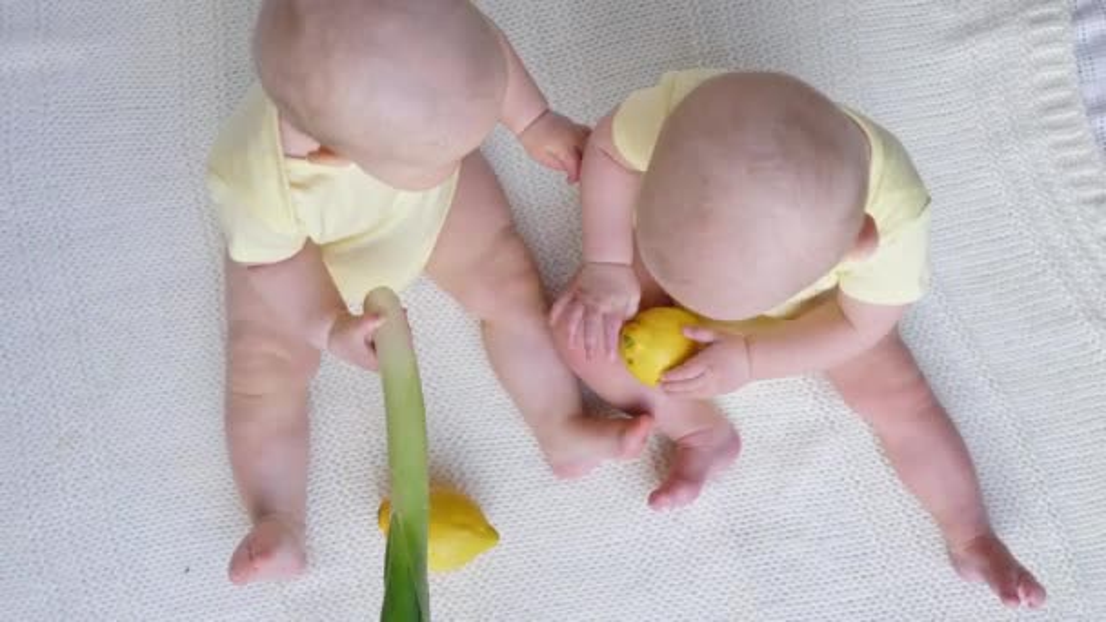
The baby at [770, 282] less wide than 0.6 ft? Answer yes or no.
no
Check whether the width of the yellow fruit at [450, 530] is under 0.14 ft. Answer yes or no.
no
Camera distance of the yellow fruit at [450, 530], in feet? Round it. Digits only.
4
